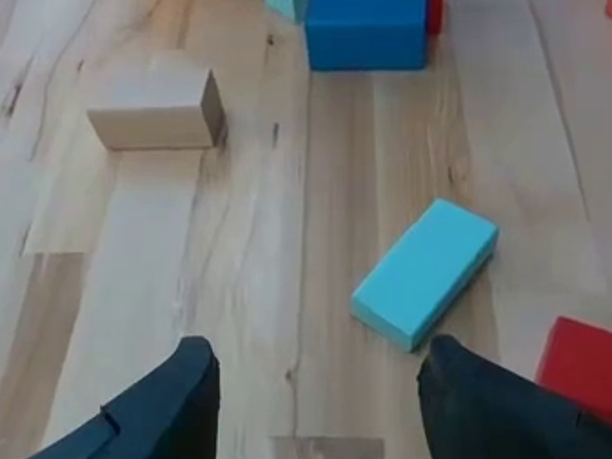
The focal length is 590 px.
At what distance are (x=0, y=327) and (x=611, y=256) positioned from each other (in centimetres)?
26.0

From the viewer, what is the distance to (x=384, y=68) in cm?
32.1

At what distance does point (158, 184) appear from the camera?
29.1 cm

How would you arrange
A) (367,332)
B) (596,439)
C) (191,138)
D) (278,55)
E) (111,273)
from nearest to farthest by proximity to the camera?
(596,439), (367,332), (111,273), (191,138), (278,55)

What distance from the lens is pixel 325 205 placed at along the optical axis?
0.273m

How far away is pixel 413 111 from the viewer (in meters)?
0.303

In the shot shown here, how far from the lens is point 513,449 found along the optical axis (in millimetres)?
74

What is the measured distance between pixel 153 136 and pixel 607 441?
0.868 ft

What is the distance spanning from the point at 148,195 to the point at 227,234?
0.166ft

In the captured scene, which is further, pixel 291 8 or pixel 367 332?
pixel 291 8

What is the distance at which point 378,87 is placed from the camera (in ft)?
1.036

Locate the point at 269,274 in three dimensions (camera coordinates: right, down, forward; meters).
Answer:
(-0.016, 0.020, 0.253)

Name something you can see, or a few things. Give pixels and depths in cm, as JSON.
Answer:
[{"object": "teal block", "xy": [425, 273], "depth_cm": 22.9}, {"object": "plain wooden block", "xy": [160, 111], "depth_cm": 28.3}]

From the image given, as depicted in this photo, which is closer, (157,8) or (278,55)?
(278,55)

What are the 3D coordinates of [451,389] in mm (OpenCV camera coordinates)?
(22, 24, 90)

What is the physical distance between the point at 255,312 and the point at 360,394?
55 mm

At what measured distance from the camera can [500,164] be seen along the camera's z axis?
278 millimetres

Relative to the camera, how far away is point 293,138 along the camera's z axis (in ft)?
0.986
